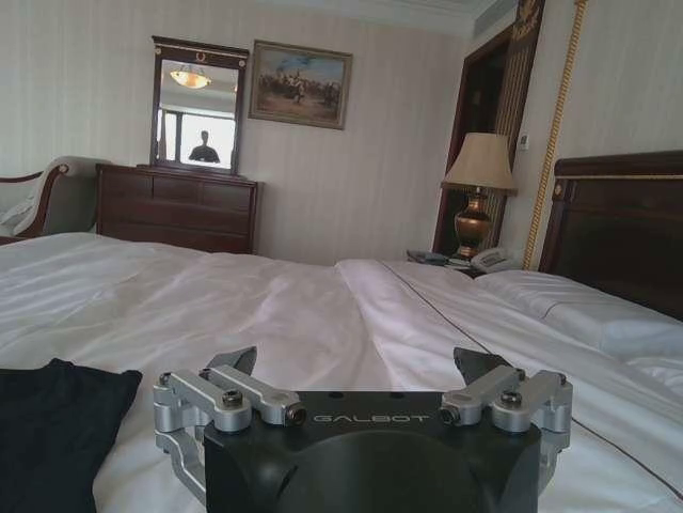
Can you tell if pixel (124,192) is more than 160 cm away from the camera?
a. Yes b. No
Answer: a. Yes
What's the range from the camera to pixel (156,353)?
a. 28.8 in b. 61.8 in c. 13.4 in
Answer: a. 28.8 in
